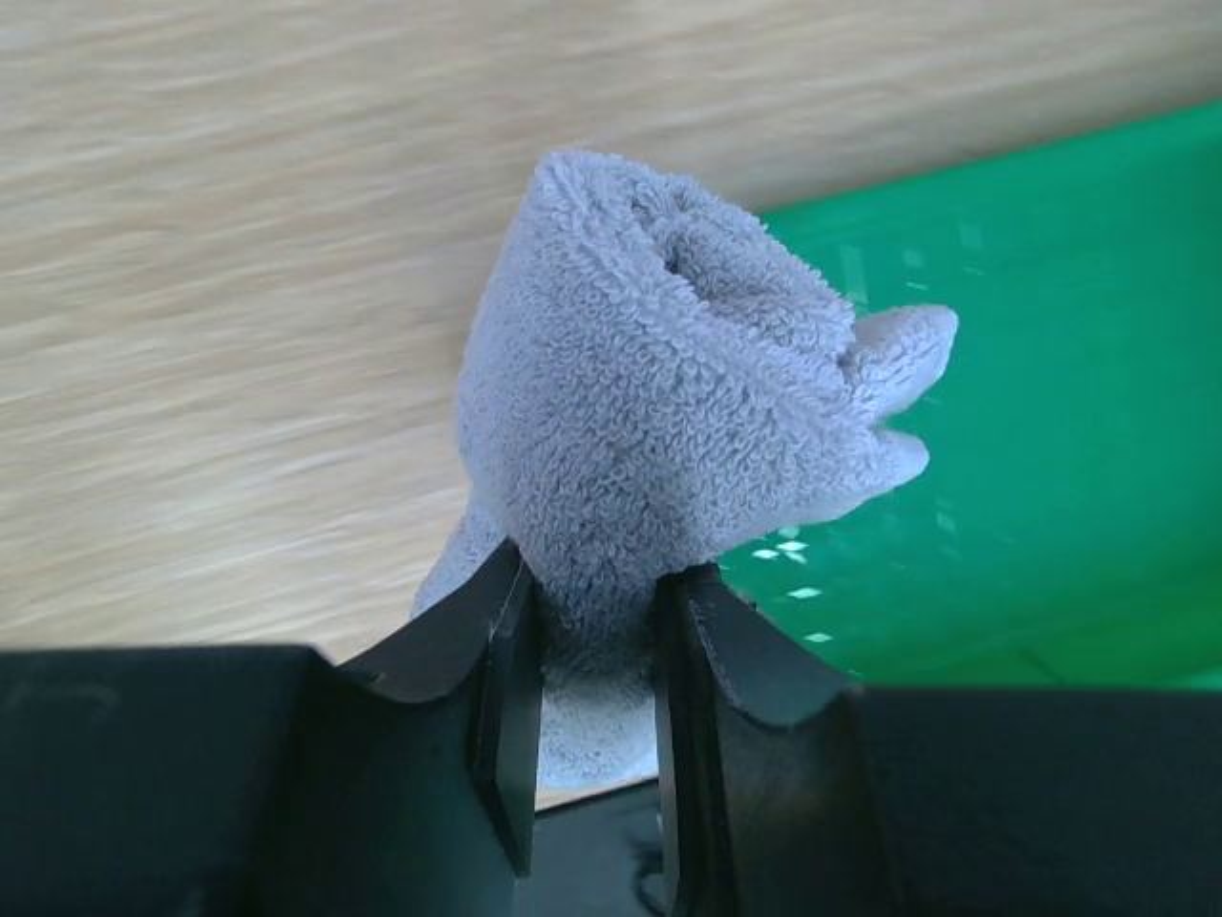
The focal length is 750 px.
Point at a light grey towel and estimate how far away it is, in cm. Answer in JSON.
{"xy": [673, 400], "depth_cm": 11.1}
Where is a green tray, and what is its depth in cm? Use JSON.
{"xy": [1051, 554], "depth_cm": 36.7}
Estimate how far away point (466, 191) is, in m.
0.30
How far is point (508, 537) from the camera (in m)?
0.13
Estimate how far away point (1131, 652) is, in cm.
35.0
